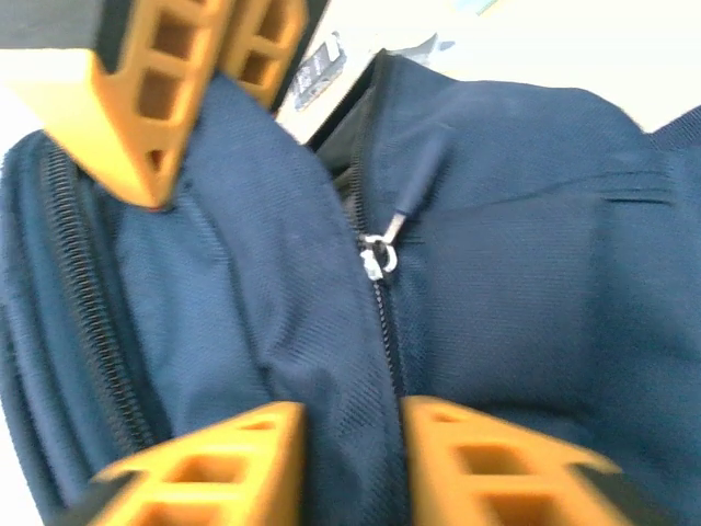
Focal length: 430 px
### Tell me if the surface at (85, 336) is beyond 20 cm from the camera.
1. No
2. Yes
1

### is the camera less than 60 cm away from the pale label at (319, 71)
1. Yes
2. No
1

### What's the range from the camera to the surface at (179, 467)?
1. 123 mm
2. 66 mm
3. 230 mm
2

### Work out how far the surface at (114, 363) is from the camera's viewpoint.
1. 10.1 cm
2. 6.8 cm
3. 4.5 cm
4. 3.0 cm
1

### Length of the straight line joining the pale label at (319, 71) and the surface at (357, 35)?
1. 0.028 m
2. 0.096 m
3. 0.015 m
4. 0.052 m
4

